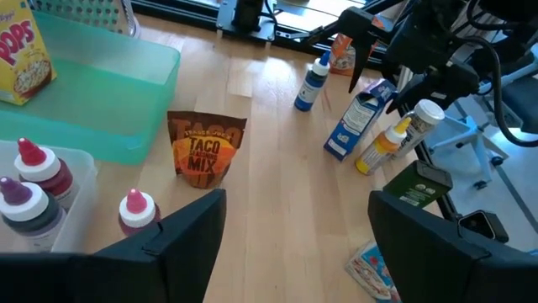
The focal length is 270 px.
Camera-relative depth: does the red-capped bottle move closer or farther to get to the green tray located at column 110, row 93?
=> Farther
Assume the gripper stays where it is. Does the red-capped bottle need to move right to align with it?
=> Yes
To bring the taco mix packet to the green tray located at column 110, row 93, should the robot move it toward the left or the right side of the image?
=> Left
